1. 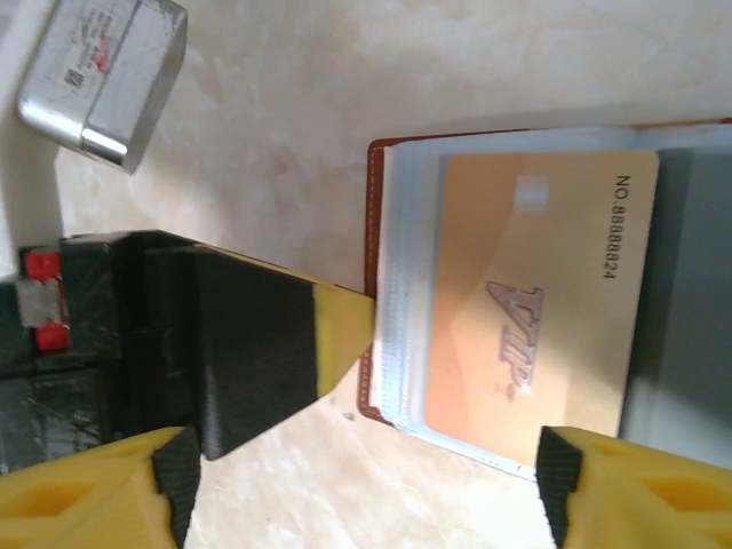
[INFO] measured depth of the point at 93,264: 9.1 cm
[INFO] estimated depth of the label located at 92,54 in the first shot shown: 10.5 cm
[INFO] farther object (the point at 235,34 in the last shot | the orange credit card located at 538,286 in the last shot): the point at 235,34 in the last shot
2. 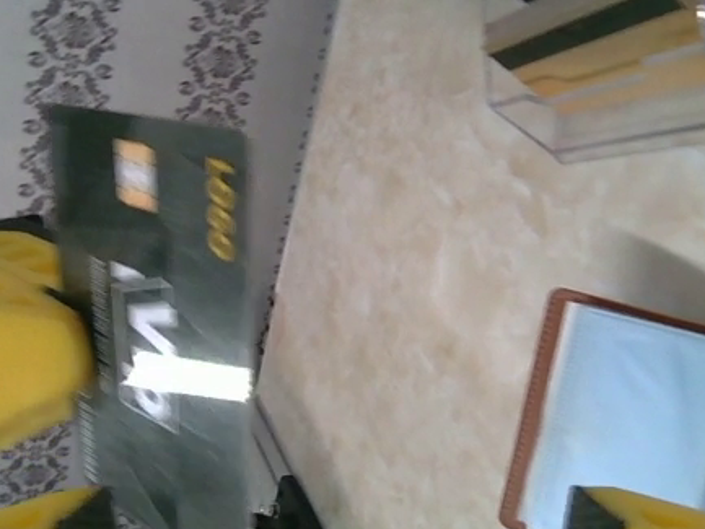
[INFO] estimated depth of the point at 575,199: 29.4 cm
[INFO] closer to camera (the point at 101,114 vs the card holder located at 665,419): the point at 101,114
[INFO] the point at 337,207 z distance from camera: 51.8 cm
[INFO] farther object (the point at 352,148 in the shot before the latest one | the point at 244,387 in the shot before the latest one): the point at 352,148 in the shot before the latest one
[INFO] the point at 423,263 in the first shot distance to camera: 13.8 cm
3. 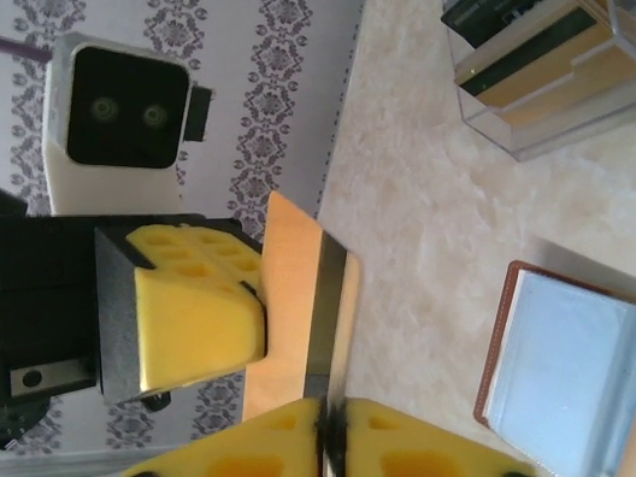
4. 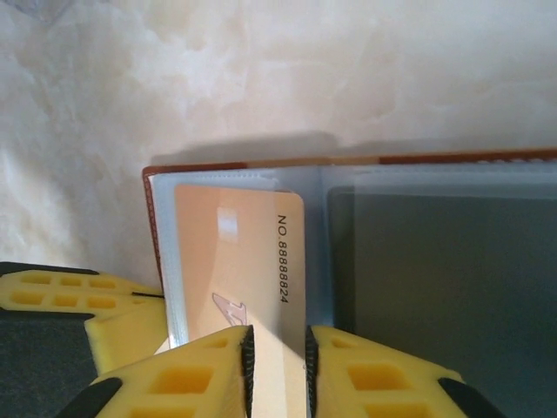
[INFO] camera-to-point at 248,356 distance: 8.8 cm
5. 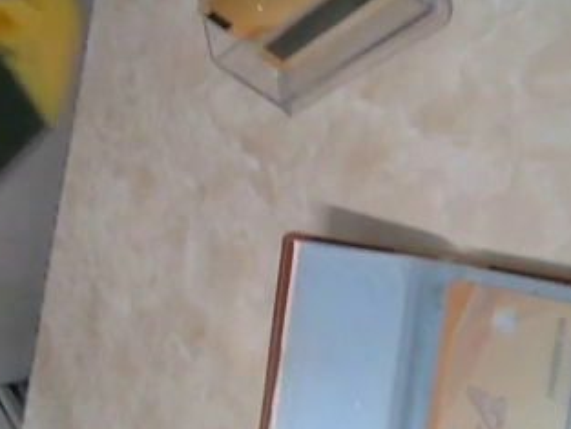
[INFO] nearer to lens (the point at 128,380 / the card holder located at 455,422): the card holder located at 455,422
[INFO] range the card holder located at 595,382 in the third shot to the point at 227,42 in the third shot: 55.8 cm
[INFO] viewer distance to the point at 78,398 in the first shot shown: 9.0 cm
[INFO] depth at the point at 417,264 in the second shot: 40.8 cm
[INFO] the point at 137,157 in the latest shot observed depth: 50.7 cm
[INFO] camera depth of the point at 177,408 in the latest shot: 42.5 cm
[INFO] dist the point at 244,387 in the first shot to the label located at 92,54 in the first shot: 8.9 cm
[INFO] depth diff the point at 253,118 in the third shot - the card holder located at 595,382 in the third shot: 42.6 cm
